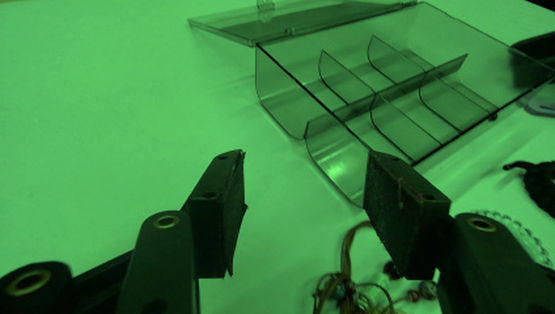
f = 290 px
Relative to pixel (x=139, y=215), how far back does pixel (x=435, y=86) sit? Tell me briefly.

8.9 cm more distance.

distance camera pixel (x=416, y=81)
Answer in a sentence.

Its depth is about 22.1 cm.

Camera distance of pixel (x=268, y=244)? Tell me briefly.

14.7 cm from the camera.

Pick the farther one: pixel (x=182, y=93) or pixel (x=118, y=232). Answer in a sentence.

Pixel (x=182, y=93) is further away.

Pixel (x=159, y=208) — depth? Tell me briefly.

Estimated at 15.3 cm.

